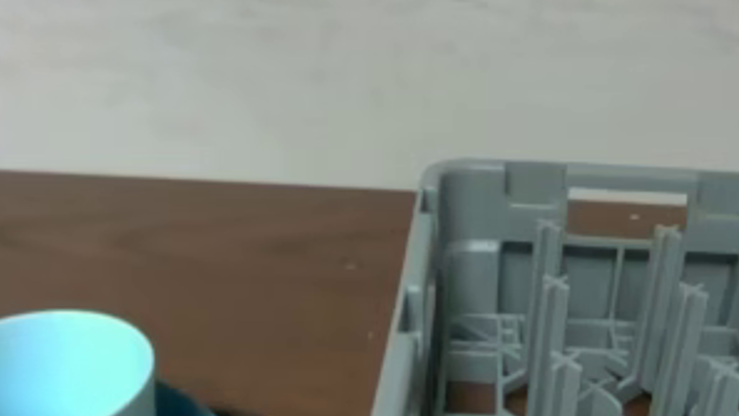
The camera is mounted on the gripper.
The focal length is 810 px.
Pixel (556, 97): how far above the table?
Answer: Approximately 3.0 inches
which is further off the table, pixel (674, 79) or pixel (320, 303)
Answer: Pixel (674, 79)
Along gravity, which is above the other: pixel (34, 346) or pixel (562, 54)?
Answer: Pixel (562, 54)
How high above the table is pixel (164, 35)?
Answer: Approximately 4.2 inches
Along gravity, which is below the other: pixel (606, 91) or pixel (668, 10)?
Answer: Pixel (606, 91)
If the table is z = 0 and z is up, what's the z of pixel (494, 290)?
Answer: Approximately 1.3 inches
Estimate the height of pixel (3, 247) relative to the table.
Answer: Approximately 0.0 inches
